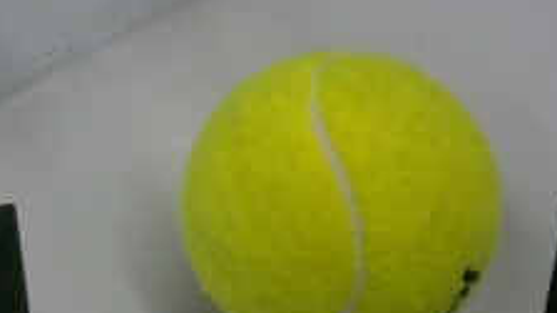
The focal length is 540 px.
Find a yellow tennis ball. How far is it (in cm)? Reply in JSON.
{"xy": [341, 202], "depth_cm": 8.9}
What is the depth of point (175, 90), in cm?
17.1
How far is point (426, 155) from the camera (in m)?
0.09
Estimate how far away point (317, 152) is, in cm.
9.1
